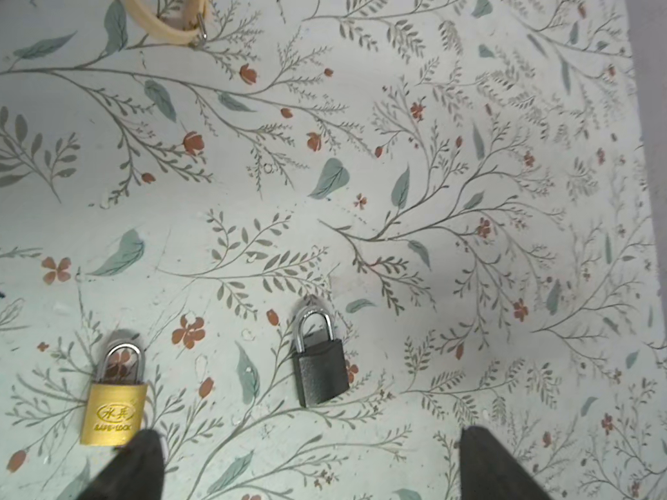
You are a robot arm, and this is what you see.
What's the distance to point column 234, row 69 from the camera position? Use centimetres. approx. 24.4 cm
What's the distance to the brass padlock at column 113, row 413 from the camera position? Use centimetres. approx. 19.9 cm
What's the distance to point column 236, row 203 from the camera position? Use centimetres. approx. 24.4 cm
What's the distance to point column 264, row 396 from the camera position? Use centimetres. approx. 25.1 cm
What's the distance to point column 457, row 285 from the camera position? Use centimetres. approx. 33.9 cm
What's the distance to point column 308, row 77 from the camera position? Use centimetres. approx. 27.2 cm
